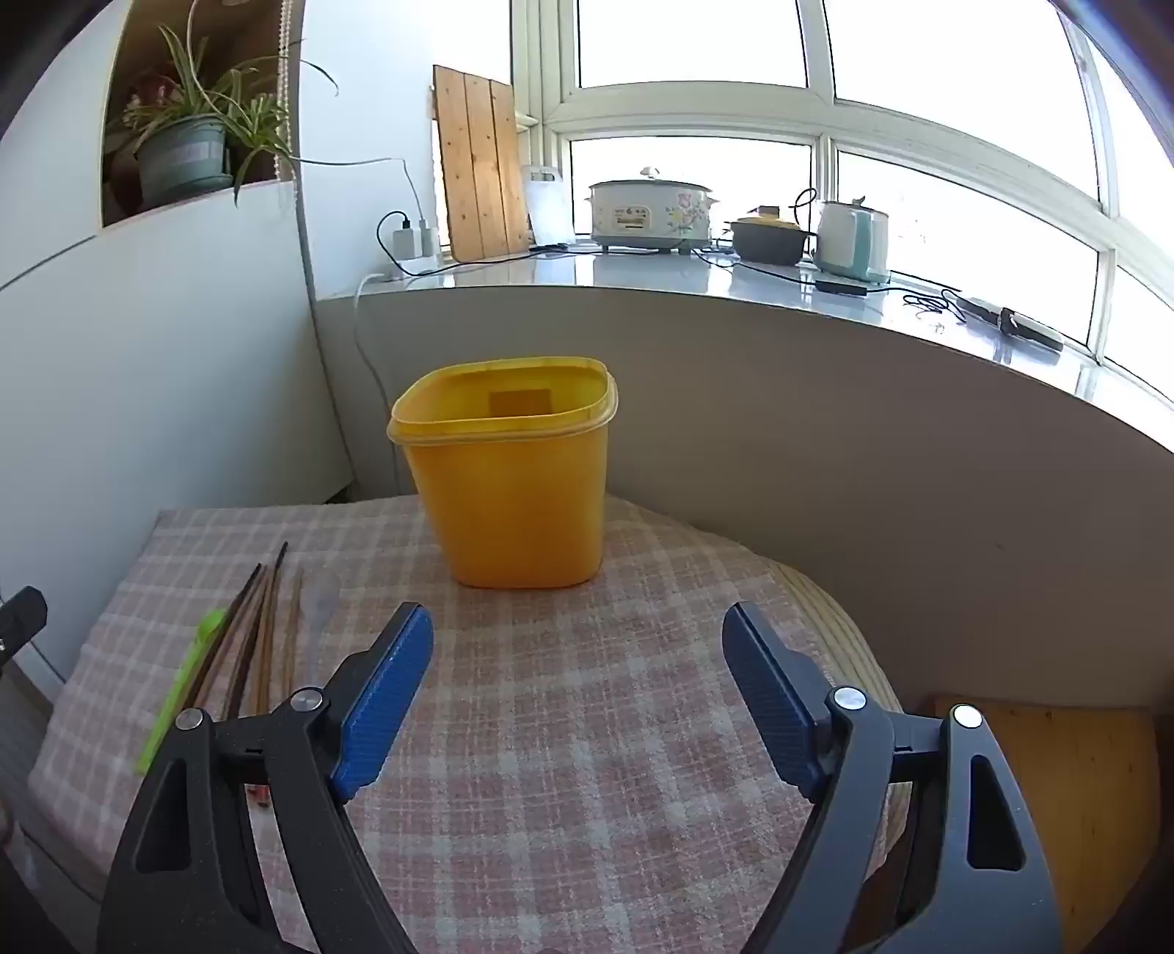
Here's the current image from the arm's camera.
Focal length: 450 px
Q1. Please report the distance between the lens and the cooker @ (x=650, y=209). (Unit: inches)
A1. The distance between the lens and the cooker @ (x=650, y=209) is 27.9 inches.

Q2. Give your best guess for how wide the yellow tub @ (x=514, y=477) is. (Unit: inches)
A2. The real-world width of the yellow tub @ (x=514, y=477) is close to 4.8 inches.

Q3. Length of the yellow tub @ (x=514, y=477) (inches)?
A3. Physically, the yellow tub @ (x=514, y=477) is about 6.8 inches in length.

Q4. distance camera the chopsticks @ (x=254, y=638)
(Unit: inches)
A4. In this image, the depth of the chopsticks @ (x=254, y=638) is roughly 10.6 inches.

